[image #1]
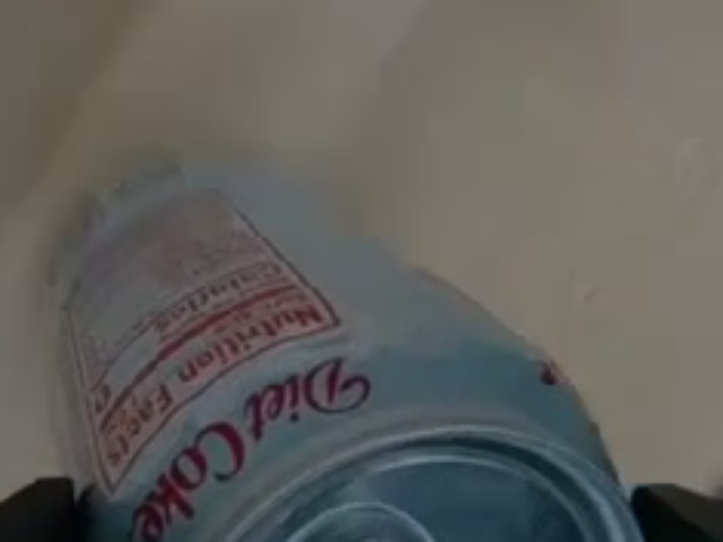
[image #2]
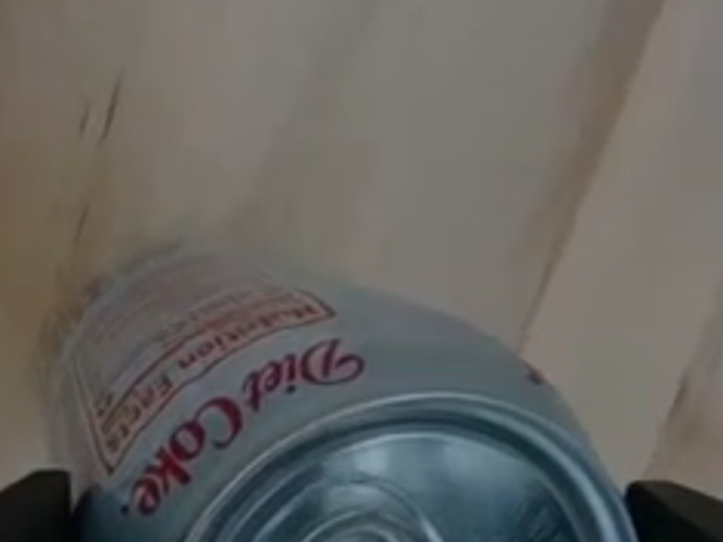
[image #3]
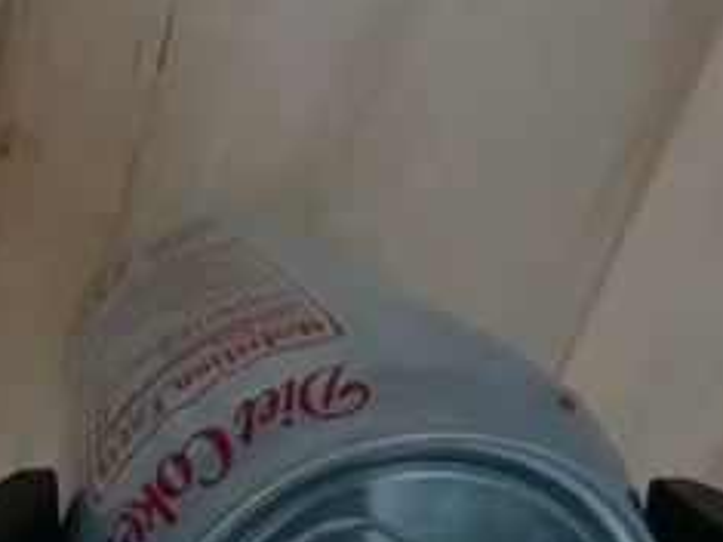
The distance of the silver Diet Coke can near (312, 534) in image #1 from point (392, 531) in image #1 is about 8 millimetres.
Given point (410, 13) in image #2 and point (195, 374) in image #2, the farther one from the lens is point (410, 13) in image #2.
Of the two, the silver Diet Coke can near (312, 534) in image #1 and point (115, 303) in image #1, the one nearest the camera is the silver Diet Coke can near (312, 534) in image #1.
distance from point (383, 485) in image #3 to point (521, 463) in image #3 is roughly 13 millimetres
